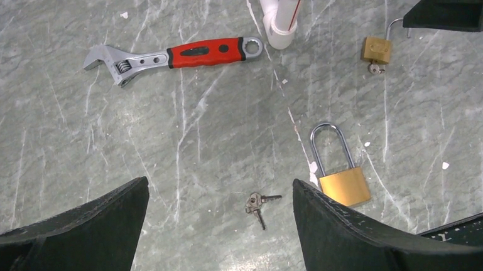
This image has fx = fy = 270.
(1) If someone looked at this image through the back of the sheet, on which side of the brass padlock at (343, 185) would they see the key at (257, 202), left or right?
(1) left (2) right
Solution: (2)
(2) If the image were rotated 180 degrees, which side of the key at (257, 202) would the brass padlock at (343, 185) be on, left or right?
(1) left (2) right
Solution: (1)
